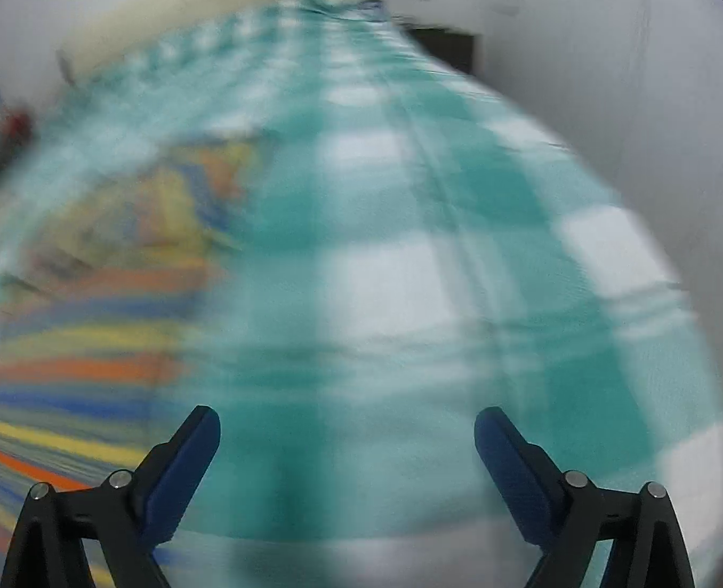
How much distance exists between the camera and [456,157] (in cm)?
26.1

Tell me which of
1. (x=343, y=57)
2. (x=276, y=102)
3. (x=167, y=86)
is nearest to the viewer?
(x=276, y=102)

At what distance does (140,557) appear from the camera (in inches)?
1.40

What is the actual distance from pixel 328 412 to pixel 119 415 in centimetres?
13.2

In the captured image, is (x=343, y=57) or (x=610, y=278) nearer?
(x=610, y=278)

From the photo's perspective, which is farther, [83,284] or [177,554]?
[83,284]

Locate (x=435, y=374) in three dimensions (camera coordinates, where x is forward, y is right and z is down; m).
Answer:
(0.160, 0.038, 0.040)

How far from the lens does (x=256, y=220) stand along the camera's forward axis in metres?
0.250

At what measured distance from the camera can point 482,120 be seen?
1.005 ft

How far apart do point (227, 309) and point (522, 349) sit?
0.586 ft

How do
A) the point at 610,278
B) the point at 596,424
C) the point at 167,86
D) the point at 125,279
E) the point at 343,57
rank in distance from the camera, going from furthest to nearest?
1. the point at 167,86
2. the point at 343,57
3. the point at 125,279
4. the point at 610,278
5. the point at 596,424

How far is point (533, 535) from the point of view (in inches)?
2.32

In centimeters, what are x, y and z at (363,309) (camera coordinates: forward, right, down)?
(18.8, 0.1, 0.9)

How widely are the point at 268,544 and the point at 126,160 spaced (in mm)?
539

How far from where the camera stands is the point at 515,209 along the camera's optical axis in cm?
21.9

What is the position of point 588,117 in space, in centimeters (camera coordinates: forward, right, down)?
(82.5, 80.2, -63.1)

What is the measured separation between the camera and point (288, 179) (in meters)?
0.279

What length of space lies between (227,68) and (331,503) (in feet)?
3.644

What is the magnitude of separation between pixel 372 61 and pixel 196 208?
534 mm

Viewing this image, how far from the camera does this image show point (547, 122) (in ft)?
3.516

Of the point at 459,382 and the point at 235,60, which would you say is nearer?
the point at 459,382

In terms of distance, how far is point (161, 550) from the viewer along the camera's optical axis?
0.350ft
